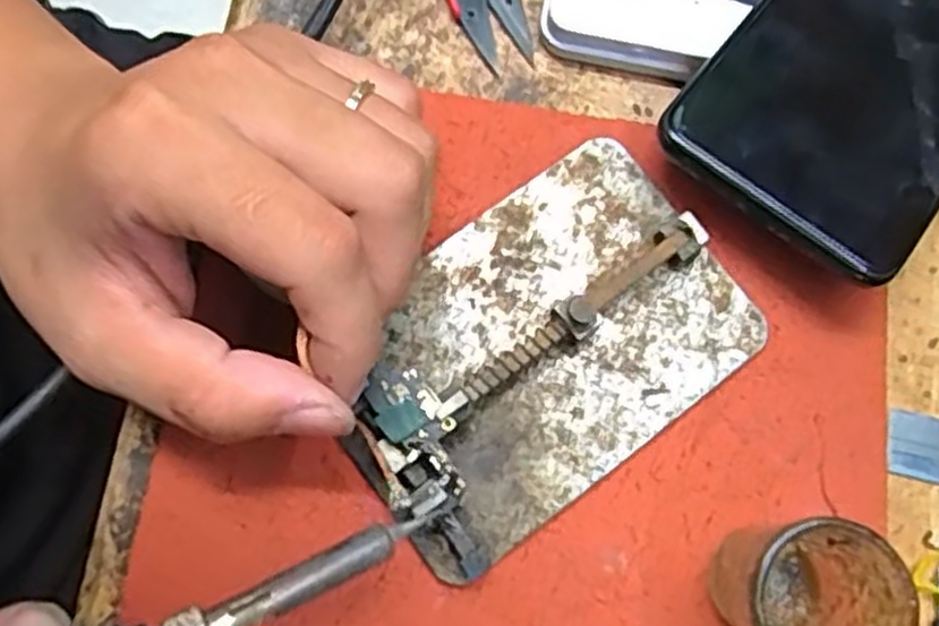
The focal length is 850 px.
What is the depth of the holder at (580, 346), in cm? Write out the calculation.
Edges: (368, 483), (695, 220)
Actual span ~ 11.8 cm
Span in the image = sqrt((695 - 368)**2 + (483 - 220)**2) = 420 px
Distance from the camera = focal length * actual span / span in the image = 850 * 11.8 / 420 = 23.9 cm
